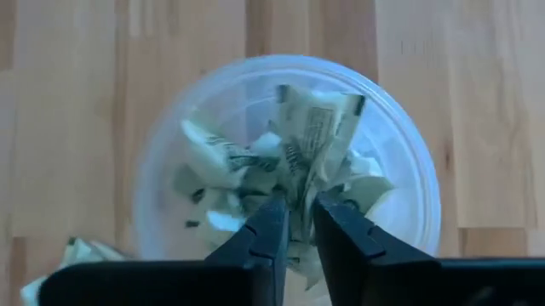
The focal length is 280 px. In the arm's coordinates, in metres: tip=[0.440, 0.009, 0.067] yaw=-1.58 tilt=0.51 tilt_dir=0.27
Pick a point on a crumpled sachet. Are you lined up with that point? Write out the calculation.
Crumpled sachet: at (317, 127)
Spot straight below the gripper: (302, 200)
Gap right in the image: about 0.006 m
Gap up in the image: about 0.027 m
Image right, in the arm's axes = (cos(yaw), sin(yaw)) = (cos(-1.58), sin(-1.58)) = (-0.009, -1.000)
Image up, in the arm's axes = (-sin(yaw), cos(yaw)) = (1.000, -0.009)
Move = gap right * image right + gap up * image up = 0.006 * (-0.009, -1.000) + 0.027 * (1.000, -0.009) = (0.027, -0.006) m
New position = tip + move = (0.440, 0.009) + (0.027, -0.006) = (0.467, 0.003) m
Distance to move = sqrt(0.027^2 + (-0.006)^2) = 0.028 m
Lined up (within 0.02 m)? 0.028 >= 0.02, so no
